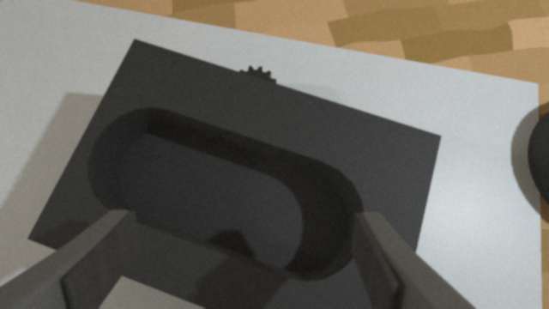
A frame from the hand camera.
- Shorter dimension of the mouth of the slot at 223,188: 5 centimetres
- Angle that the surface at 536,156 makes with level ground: 90°
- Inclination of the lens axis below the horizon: 75°
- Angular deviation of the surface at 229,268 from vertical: 90°
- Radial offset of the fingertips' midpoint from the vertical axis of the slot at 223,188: 2 centimetres
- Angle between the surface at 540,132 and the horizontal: 90°
